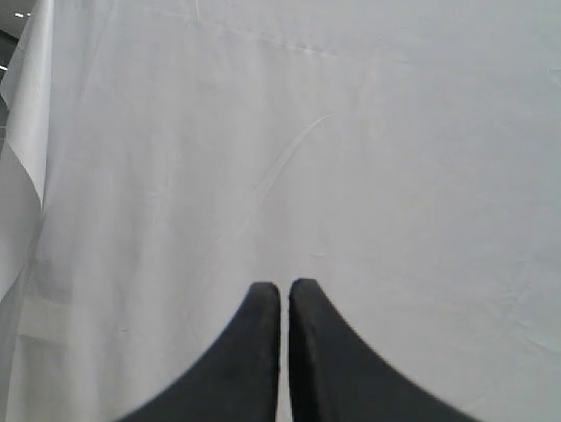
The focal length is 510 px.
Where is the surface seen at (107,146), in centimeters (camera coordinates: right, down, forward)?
(-32.6, -12.1, 96.1)

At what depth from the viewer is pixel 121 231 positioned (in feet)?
3.097

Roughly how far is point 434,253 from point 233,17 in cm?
53.1

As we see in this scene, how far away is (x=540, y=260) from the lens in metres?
0.749

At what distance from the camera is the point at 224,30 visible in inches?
35.95

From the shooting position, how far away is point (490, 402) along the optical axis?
756mm

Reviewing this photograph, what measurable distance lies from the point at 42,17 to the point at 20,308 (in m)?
0.557

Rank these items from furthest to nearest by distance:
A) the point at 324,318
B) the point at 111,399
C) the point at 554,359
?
the point at 111,399, the point at 554,359, the point at 324,318

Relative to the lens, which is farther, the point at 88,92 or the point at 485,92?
the point at 88,92

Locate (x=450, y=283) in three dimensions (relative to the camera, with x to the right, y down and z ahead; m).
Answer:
(0.254, 0.108, 0.782)

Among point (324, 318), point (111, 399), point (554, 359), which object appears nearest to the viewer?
point (324, 318)

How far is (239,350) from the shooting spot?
0.274 feet

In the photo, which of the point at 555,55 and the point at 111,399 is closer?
the point at 555,55

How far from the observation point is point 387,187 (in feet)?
2.697

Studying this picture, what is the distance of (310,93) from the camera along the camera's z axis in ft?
2.848

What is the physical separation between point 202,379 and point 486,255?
2.509 ft

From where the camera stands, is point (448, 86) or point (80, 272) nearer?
point (448, 86)

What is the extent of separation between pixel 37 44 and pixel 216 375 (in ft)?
3.358

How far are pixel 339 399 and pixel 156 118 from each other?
0.920 metres

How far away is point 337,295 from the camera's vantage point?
82.9cm

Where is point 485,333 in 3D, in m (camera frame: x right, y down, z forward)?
(0.296, 0.177, 0.764)

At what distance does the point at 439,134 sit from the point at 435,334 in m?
0.305

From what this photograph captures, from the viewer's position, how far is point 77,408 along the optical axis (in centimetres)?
94.7
